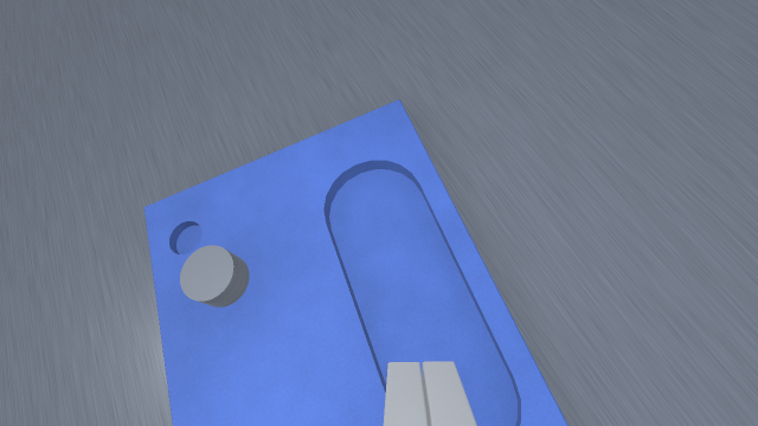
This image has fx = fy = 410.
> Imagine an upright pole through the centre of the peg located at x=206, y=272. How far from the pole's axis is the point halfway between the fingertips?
Around 10 cm
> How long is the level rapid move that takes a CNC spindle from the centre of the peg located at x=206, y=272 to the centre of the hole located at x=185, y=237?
Around 3 cm
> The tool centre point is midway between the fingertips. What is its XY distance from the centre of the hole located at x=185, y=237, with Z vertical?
Around 13 cm
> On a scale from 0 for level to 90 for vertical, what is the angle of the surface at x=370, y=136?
Around 0°
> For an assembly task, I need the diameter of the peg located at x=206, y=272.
Around 2 cm
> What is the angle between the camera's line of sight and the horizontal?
Around 65°
